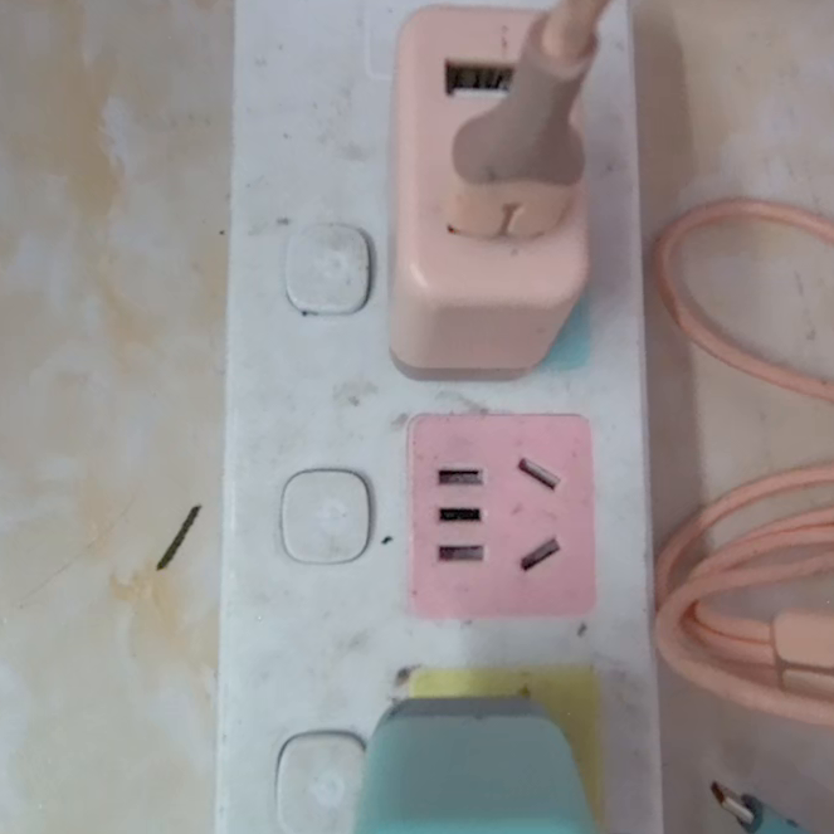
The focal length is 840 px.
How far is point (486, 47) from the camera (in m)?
0.115
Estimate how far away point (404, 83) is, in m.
0.115
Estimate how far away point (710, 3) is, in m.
0.204
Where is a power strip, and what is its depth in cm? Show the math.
Location: (530, 585)
Opposite edges: (225, 484), (648, 496)
Span in the image = √((648 − 225)² + (496 − 484)²) = 423 px
Physical span ≈ 7.6 cm
Distance from the camera = focal length × physical span / span in the image = 840 × 7.6 / 423 = 15.1 cm
